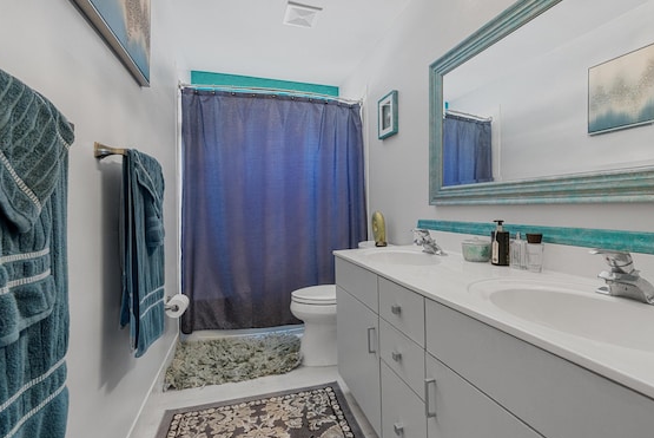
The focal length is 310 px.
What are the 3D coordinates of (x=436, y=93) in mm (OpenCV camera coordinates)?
(592, -672, 1675)

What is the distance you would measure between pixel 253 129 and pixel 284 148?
278 mm

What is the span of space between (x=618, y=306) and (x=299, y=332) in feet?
6.97

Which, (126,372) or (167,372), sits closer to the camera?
(126,372)

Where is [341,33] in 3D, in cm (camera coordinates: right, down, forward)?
(10, -136, 229)

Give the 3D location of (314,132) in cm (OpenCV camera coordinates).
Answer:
(-11, -72, 259)

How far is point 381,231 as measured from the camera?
2121 millimetres

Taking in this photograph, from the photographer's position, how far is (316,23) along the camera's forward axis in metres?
2.17

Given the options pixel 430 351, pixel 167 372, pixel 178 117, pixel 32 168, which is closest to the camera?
pixel 32 168

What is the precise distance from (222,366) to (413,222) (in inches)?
59.9

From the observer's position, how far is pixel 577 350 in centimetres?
50

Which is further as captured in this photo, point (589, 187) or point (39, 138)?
point (589, 187)

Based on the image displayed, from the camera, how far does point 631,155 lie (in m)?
0.87

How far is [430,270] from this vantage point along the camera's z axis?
1.17m

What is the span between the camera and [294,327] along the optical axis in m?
2.60

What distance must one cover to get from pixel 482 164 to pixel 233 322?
205 centimetres

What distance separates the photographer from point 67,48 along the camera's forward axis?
845 millimetres

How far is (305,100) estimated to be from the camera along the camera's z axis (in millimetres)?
2571

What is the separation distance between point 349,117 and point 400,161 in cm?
81

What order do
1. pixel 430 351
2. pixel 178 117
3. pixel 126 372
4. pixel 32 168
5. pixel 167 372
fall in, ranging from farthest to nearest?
pixel 178 117, pixel 167 372, pixel 126 372, pixel 430 351, pixel 32 168

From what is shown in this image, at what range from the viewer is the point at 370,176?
8.51ft

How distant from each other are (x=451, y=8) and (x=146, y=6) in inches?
57.4

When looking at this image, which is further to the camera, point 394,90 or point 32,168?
point 394,90
